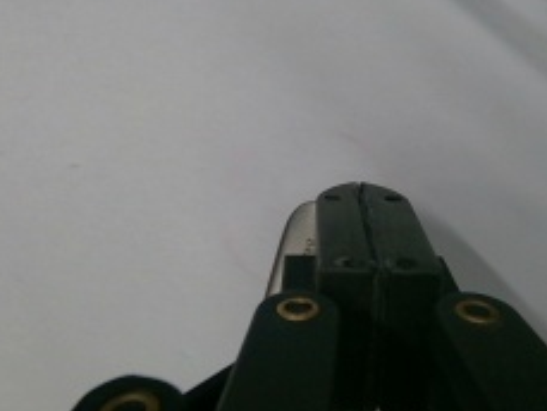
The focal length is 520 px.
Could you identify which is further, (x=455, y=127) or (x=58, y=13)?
(x=58, y=13)

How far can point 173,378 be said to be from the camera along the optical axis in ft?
0.374

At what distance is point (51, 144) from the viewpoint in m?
0.141

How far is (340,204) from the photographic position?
0.089 metres

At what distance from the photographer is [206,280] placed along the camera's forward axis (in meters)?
0.119

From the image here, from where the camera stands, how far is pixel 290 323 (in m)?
0.064

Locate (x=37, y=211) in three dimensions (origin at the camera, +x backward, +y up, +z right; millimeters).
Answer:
(-135, -1, -59)

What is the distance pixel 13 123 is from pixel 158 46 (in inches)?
1.78

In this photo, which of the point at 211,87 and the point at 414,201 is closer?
the point at 414,201

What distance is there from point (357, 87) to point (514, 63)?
0.038 meters

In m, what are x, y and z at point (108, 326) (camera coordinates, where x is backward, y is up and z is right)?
(-0.121, -0.027, -0.037)

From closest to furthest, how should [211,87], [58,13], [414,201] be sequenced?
[414,201], [211,87], [58,13]

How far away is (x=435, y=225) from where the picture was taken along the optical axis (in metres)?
0.111

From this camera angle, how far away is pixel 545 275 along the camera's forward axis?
10.3cm

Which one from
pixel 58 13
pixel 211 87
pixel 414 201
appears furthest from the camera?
pixel 58 13

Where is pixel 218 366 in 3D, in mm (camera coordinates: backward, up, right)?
(-111, -34, -11)

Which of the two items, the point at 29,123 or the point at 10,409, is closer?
the point at 10,409

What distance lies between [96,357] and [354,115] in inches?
3.18

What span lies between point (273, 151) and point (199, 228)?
2.5 cm

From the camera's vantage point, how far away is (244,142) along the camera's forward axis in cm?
12.8

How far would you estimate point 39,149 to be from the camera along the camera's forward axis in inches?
5.55

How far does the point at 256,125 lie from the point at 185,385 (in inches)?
2.44

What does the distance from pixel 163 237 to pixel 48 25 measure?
3.10 inches
